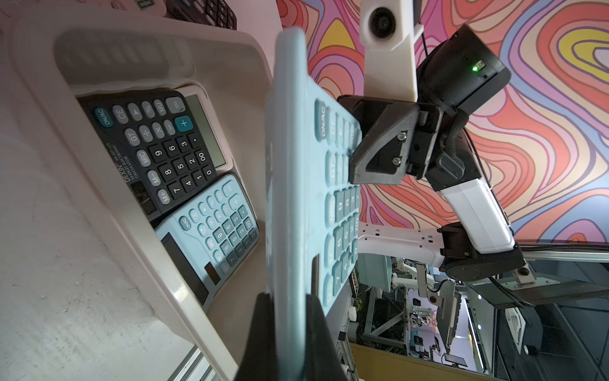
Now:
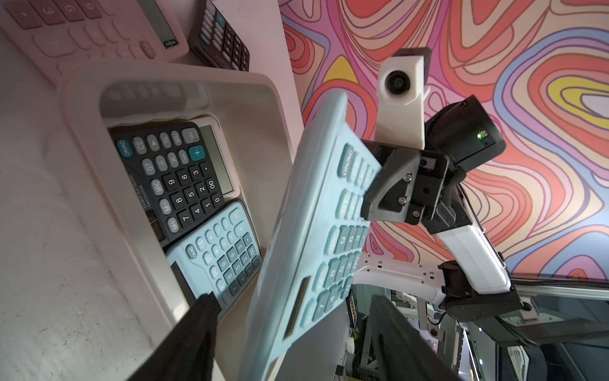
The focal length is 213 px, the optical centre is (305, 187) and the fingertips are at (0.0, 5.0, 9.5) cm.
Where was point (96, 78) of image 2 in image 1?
[50, 26]
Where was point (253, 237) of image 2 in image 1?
[249, 210]
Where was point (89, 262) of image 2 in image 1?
[81, 234]
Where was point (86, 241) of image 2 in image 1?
[76, 213]
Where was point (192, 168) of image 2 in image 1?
[180, 139]
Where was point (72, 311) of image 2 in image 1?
[70, 281]
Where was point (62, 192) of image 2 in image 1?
[44, 164]
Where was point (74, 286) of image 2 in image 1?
[69, 257]
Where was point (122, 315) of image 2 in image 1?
[121, 285]
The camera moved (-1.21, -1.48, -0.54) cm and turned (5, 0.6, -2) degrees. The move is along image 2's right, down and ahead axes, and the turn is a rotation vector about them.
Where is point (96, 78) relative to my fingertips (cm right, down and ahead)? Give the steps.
Match in image 1: (50, 26)
Lens distortion: small
Without the rotation = (50, 26) rotated by (-5, -0.6, 2) degrees = (65, 44)
Shift in y = 44 − 78 = -34 px
Pixels from centre = 44 − 187 = -143 px
Depth = (focal length × move down − pixels from centre × move ahead) ÷ shift = (213 × (-1.48) − (-143) × (-0.54)) ÷ (-34) = (-315.24 − 77.22) ÷ (-34) = -392.46 ÷ (-34) = 11.5 cm
Right of the camera ≈ -11.3 cm
Down from the camera ≈ -5.5 cm
From the fingertips = (right, down, depth) − fingertips = (-11.3, -5.5, 11.5) − (0.0, 5.0, 9.5) = (-11.3, -10.5, 2.0) cm
If I closed now, would that point be between the fingertips? no
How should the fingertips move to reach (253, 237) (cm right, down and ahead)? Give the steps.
Match in image 1: (249, 210)
Lens distortion: small, but non-square pixels can throw off triangulation
Depth ≈ 35.0 cm
Right of the camera ≈ -8.5 cm
Down from the camera ≈ 7.7 cm
From the fingertips = (right, down, depth) − fingertips = (-8.5, 7.7, 35.0) − (0.0, 5.0, 9.5) = (-8.5, 2.7, 25.5) cm
If I closed now, would that point be between the fingertips? no
